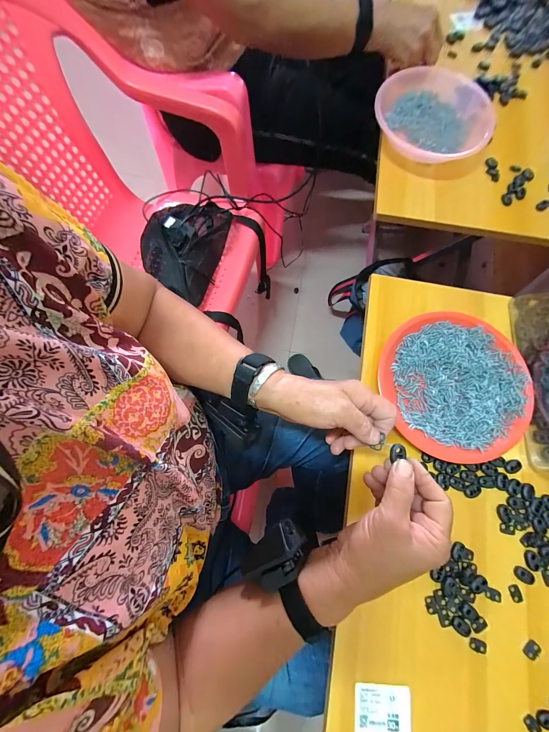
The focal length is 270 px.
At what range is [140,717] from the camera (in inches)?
6.82

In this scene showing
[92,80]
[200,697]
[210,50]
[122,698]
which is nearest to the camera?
[122,698]

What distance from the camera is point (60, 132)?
19.98 inches

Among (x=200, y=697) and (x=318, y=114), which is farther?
(x=318, y=114)

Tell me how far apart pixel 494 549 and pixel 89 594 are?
419mm

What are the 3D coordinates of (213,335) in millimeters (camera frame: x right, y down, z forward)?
(-69, -31, 307)

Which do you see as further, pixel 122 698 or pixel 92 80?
pixel 92 80

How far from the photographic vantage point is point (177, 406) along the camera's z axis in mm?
264

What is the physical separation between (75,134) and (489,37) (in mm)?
807

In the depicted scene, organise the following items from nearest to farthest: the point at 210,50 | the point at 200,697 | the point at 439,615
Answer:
the point at 200,697, the point at 439,615, the point at 210,50

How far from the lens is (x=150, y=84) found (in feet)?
1.723

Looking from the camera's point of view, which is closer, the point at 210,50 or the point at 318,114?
the point at 210,50

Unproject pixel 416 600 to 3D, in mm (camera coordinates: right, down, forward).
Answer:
(165, 276, 301)

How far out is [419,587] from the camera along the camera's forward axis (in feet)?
0.998

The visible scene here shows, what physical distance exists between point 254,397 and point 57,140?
60.9 cm

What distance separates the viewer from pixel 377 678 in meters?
0.280

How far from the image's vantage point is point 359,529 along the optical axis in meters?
0.225

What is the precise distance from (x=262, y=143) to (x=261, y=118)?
6.5 cm

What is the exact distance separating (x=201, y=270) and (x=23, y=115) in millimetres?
345

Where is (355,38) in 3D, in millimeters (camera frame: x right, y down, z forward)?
(132, -528, 474)

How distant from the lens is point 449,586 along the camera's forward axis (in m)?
0.300

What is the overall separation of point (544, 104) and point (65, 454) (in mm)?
879

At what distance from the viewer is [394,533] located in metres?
0.208
